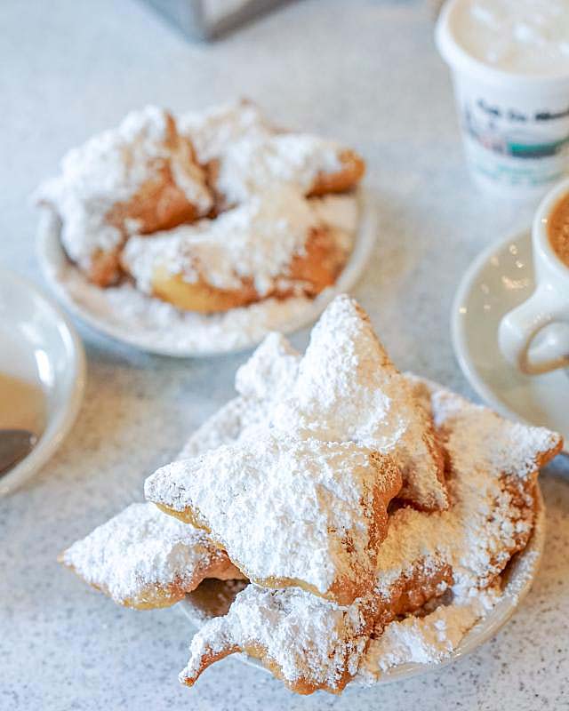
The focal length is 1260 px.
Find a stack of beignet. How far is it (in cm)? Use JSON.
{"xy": [325, 509], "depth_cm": 46.5}
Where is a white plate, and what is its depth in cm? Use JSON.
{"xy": [477, 635], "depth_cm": 49.1}
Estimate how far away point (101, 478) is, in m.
0.606
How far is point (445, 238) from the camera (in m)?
0.694
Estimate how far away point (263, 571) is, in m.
0.460
